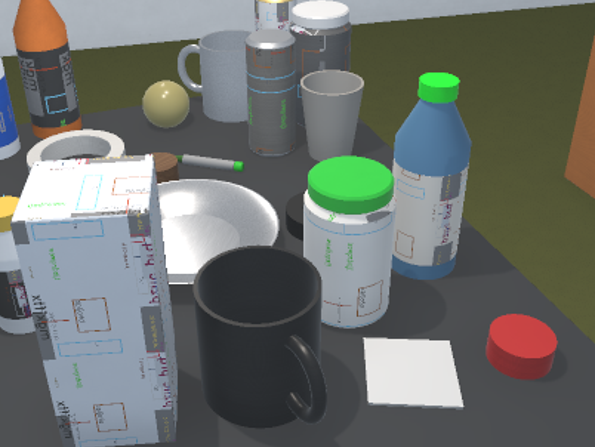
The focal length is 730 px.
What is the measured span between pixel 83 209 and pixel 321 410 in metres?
0.190

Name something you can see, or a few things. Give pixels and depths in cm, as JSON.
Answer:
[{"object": "jar", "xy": [351, 237], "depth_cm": 52.9}, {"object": "bottle", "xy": [45, 61], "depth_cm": 80.0}, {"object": "box", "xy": [99, 298], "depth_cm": 41.8}]

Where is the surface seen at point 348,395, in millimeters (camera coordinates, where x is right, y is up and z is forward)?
(36, -121, 528)

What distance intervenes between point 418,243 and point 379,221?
99mm

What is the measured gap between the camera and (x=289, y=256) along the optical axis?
20.37 inches

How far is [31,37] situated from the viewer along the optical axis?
782mm

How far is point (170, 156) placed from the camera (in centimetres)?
75.0

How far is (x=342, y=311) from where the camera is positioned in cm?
56.9

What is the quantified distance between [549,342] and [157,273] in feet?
0.964

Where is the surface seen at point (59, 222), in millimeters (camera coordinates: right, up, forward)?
(-128, 0, 386)

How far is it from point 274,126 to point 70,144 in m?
0.235

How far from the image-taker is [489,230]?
1942mm

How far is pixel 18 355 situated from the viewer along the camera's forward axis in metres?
0.555

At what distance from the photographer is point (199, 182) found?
0.729 m

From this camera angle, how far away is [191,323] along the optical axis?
588mm
